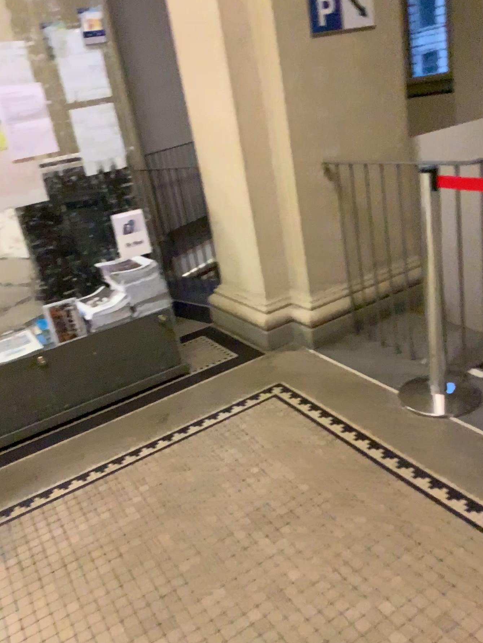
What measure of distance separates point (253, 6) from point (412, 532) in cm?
243

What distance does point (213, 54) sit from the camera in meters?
2.86

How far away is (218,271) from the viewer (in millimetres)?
3706

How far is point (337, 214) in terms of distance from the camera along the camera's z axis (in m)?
3.20

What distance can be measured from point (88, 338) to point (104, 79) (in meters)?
1.26

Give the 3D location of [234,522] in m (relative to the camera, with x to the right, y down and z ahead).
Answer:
(-0.03, 0.71, 2.03)

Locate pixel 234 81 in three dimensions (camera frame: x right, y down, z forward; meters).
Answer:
(-0.04, -1.24, 2.93)

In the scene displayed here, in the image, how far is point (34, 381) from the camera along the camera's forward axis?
2.84 metres

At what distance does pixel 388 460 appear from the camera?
86.7 inches

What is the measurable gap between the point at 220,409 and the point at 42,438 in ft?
2.92

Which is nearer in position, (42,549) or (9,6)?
(42,549)

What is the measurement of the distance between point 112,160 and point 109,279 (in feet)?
1.99

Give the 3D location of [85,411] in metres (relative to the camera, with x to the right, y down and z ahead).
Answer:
(-0.81, 0.47, 2.96)

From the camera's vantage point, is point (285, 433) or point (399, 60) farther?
point (399, 60)

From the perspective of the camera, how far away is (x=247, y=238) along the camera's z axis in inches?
127

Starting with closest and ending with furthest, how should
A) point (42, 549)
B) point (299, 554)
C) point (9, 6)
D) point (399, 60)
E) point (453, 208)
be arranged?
point (299, 554) < point (42, 549) < point (9, 6) < point (399, 60) < point (453, 208)

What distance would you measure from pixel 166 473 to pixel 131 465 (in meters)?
0.19

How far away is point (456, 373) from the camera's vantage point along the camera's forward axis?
8.76 ft

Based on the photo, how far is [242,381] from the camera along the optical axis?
3.01 meters

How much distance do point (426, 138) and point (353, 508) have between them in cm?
272

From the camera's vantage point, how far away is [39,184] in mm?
2615

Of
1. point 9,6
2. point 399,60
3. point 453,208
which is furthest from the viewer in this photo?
point 453,208

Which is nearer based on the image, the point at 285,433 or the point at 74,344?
the point at 285,433
